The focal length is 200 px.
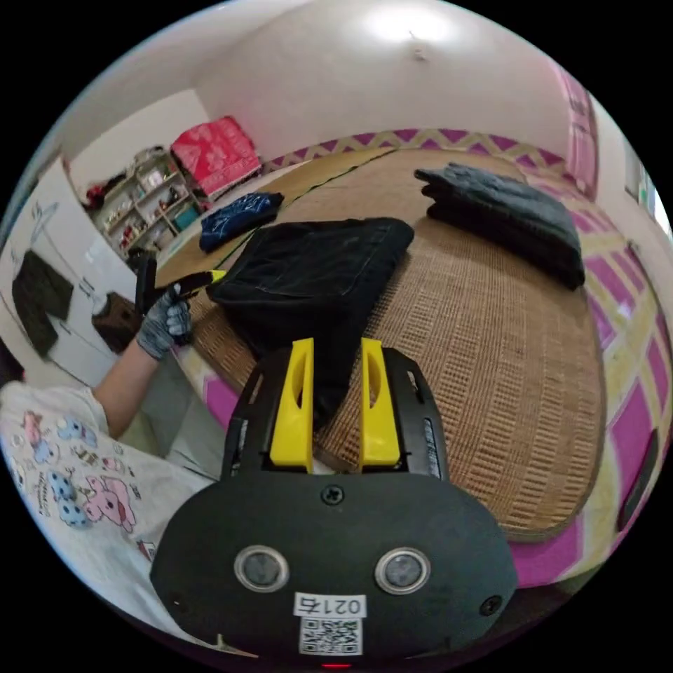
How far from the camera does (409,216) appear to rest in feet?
1.46

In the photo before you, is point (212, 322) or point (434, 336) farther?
point (212, 322)

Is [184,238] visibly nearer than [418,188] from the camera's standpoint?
No

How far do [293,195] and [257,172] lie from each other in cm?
252.3

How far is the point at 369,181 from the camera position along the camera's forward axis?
2.296ft

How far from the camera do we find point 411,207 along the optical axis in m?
0.47

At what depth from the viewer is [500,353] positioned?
21.3 centimetres

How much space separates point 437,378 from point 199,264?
86.6 centimetres

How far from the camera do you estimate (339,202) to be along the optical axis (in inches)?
23.89

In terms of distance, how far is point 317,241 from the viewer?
39.4cm

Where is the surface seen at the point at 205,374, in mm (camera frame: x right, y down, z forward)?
(-266, 65, 340)

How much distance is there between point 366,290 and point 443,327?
0.400 ft

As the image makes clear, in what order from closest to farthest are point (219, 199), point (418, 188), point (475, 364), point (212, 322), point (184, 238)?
1. point (475, 364)
2. point (212, 322)
3. point (418, 188)
4. point (184, 238)
5. point (219, 199)

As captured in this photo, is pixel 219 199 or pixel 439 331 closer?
pixel 439 331

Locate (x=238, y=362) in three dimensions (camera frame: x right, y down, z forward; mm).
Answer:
(-178, 38, 325)

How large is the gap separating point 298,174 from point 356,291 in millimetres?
1663

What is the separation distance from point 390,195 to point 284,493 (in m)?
0.77

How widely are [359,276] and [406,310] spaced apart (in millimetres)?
88

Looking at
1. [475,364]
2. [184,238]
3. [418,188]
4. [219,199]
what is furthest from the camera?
[219,199]

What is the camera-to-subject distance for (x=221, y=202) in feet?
6.12

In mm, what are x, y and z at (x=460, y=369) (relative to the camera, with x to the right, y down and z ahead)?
(154, 36, 221)

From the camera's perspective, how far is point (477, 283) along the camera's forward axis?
0.923 feet

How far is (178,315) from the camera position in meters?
0.33
